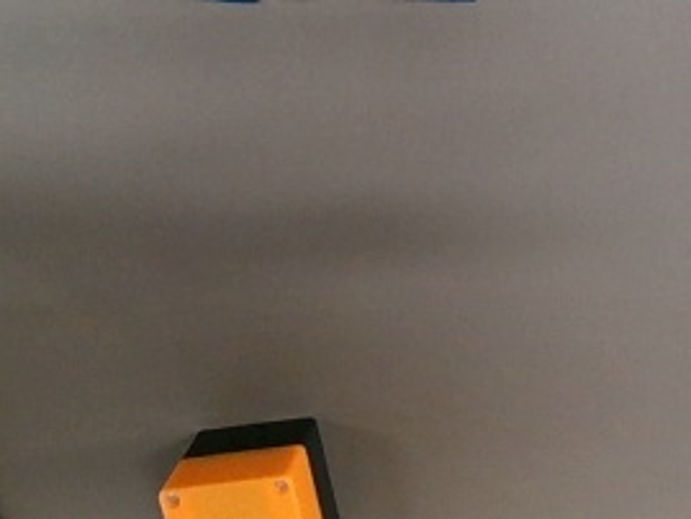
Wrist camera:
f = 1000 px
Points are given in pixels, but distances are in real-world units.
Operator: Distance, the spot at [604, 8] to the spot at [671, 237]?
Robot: 12.8 cm.
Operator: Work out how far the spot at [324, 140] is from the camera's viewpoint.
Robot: 53.2 cm.
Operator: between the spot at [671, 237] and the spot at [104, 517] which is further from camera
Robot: The spot at [104, 517].
